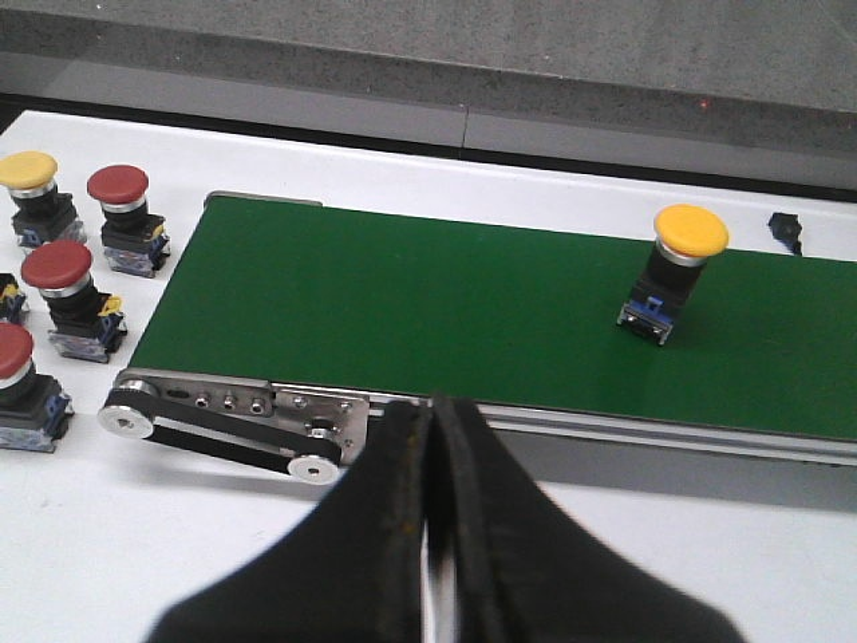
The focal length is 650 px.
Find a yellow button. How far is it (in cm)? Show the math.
Location: (691, 231)
Edges: (656, 230), (727, 230)
Size in pixels = 727 - 656 = 71 px
Real size ≈ 3.6 cm
Distance from the camera = focal length × real size / size in pixels = 650 × 3.6 / 71 = 33.0 cm
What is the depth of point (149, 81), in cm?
59.0
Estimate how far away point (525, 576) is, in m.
0.063
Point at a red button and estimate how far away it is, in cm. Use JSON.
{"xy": [117, 184], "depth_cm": 43.4}
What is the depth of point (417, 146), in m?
0.621
